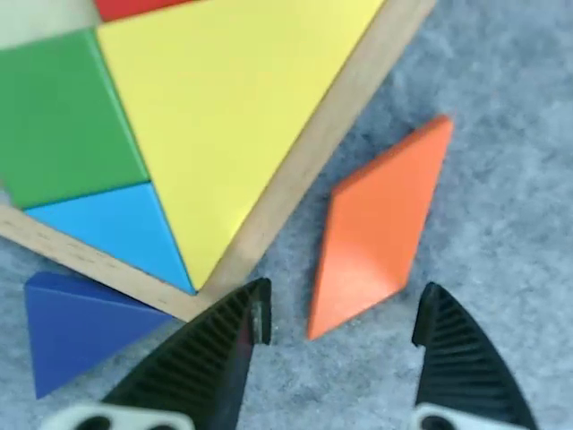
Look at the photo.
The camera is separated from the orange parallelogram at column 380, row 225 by 109 millimetres.
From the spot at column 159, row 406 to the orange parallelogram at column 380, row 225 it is 67 millimetres.
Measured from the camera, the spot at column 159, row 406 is 77 millimetres away.
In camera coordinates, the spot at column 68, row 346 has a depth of 127 millimetres.
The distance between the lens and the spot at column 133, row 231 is 108 millimetres.
